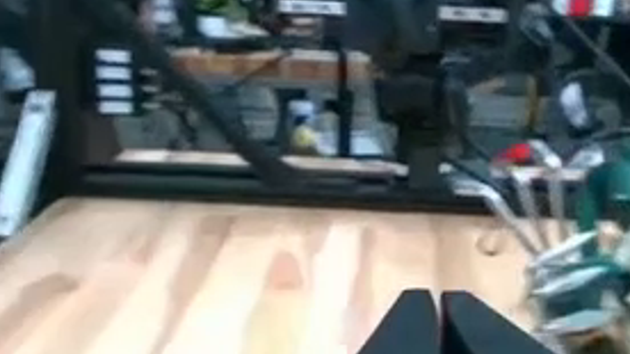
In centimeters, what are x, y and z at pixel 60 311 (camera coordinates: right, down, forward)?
(-17.6, 9.4, 52.7)

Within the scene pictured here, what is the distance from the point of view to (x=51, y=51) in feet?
2.351

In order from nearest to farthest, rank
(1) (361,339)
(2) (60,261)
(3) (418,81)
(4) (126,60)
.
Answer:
(1) (361,339), (2) (60,261), (3) (418,81), (4) (126,60)

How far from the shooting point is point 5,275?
584 mm

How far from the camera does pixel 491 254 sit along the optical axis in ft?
2.053

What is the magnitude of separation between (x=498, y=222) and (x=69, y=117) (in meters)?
0.426

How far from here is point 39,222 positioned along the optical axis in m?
0.691

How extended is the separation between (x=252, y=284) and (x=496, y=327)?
1.622 feet

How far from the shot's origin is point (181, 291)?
559 millimetres

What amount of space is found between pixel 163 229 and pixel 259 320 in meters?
0.198

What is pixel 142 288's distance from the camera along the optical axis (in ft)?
1.849

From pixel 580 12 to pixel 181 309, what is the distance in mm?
3438

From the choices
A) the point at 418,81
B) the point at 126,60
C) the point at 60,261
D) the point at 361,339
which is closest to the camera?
the point at 361,339

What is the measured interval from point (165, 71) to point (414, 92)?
23.9 cm

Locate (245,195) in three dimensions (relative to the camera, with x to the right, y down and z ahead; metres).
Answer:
(-0.068, 0.019, 0.747)

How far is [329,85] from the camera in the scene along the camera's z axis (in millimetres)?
1684

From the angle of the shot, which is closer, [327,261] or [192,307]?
[192,307]

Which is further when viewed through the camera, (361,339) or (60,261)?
(60,261)

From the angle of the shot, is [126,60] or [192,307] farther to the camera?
[126,60]

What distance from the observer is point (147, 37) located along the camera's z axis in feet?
2.375

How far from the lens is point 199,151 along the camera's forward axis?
0.868 m

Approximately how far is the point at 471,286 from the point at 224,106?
12.25 inches

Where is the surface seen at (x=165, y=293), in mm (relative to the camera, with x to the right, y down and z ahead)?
(-109, 86, 555)
